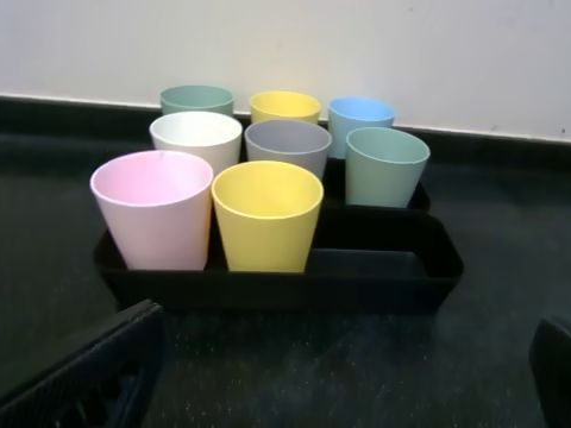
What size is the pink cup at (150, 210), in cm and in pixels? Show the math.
Actual size: about 9.1 cm
Endpoints: (150, 269), (152, 151)
Apparent size = sqrt((152 - 150)^2 + (269 - 151)^2) = 118 px
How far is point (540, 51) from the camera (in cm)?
48.3
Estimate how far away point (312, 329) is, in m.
0.29
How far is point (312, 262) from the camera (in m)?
0.35
